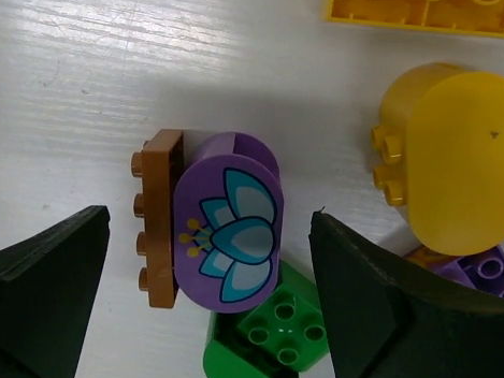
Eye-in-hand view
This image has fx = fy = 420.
If your eyes travel down the frame, which of the yellow rounded brick located at (x=460, y=158) or the green brick located at (x=272, y=351) is the final one they meet?
The green brick
If a bug swapped left and right in a detector, which object would it wrongly call the right one, the green brick located at (x=272, y=351) or the purple brick located at (x=481, y=271)?
The green brick
In the camera's view, which way, left or right, should the purple brick located at (x=481, y=271) be pushed to move it away from the gripper?
Right
Would swinging the camera right bring the yellow rounded brick located at (x=460, y=158) closer to the middle of the image?
Yes
After turning the image 90 degrees clockwise, is the yellow rounded brick located at (x=460, y=158) above or below the green brick located at (x=272, y=351)?
Below
